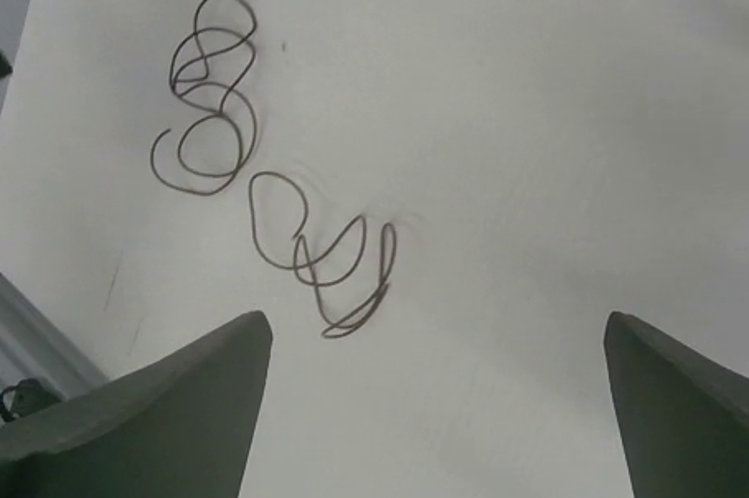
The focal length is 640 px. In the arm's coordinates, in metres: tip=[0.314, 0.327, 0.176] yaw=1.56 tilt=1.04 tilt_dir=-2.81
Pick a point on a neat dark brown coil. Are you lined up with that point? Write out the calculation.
Neat dark brown coil: pixel (190, 86)
Going straight down, the gripper lands at: (616, 311)
Offset right in the picture ~ -0.281 m
Offset up in the picture ~ 0.148 m
Picture right, in the arm's axes = (cos(yaw), sin(yaw)) = (cos(1.56), sin(1.56)) = (0.011, 1.000)
Picture up, in the arm's axes = (-sin(yaw), cos(yaw)) = (-1.000, 0.011)
Move = offset right * picture right + offset up * picture up = -0.281 * (0.011, 1.000) + 0.148 * (-1.000, 0.011) = (-0.151, -0.279) m
Goal = tip + move = (0.314, 0.327) + (-0.151, -0.279) = (0.163, 0.048) m
Distance to move = sqrt((-0.151)**2 + (-0.279)**2) = 0.317 m
Lined up (within 0.02 m)? 0.317 >= 0.02, so no
